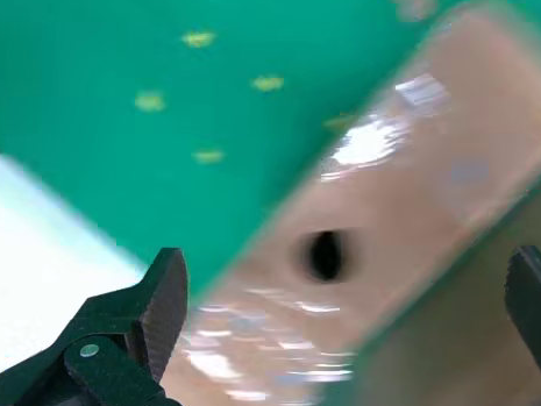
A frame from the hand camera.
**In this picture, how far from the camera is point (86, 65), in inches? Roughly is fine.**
Depth: 16in.

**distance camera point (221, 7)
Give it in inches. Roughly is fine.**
That's 14in.

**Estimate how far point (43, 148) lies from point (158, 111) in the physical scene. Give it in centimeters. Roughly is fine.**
About 11cm.

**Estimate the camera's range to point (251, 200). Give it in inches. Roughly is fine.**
It's about 16in away.

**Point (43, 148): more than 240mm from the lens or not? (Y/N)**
Y

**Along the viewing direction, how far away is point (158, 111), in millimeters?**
Point (158, 111) sits about 394mm away.

